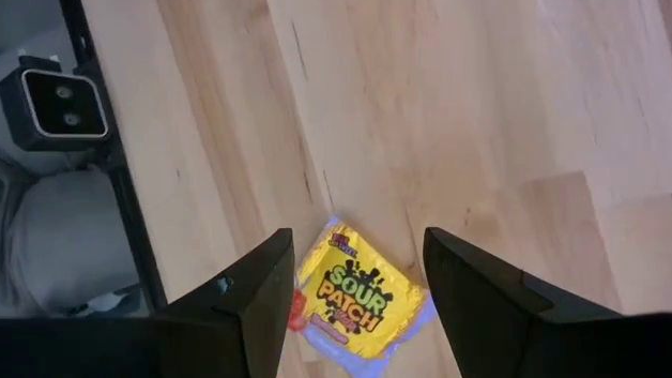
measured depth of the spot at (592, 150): 0.17 metres
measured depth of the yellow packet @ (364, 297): 0.19 metres
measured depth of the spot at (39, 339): 0.03 metres
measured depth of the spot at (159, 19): 0.23 metres
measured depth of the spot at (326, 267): 0.20 metres
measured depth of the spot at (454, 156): 0.19 metres
